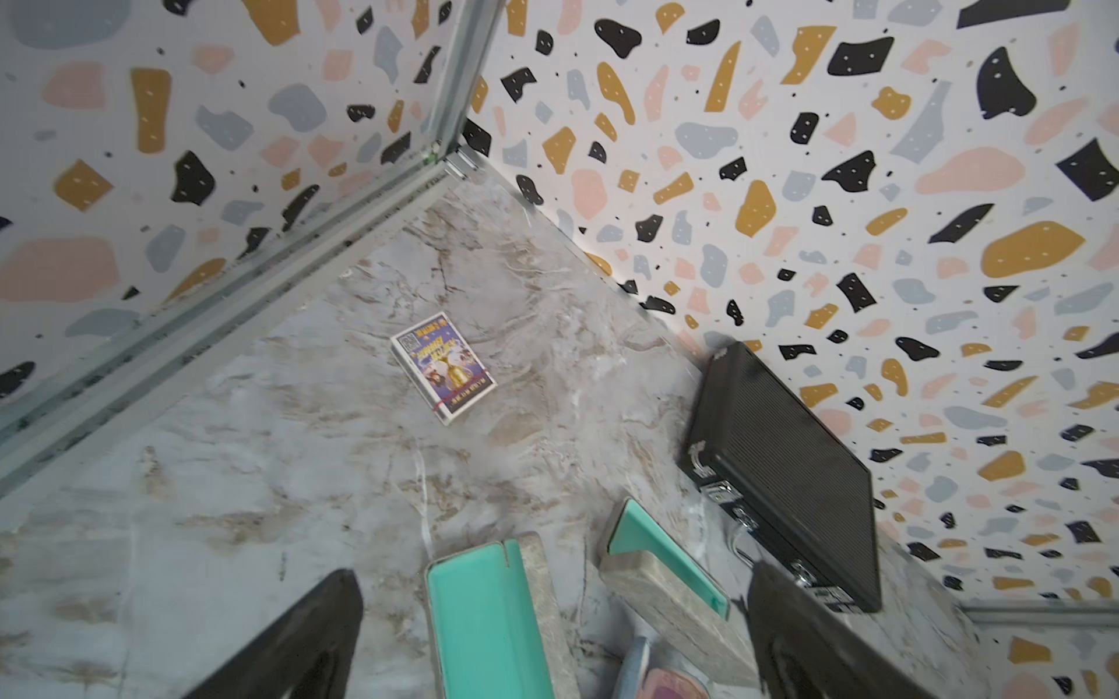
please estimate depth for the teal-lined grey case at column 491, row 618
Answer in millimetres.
312
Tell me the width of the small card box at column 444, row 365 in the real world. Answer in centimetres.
6.1
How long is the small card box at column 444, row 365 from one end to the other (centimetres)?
8.7
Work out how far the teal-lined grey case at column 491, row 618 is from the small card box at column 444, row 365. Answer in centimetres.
20.1
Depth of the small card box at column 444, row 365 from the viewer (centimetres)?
36.3
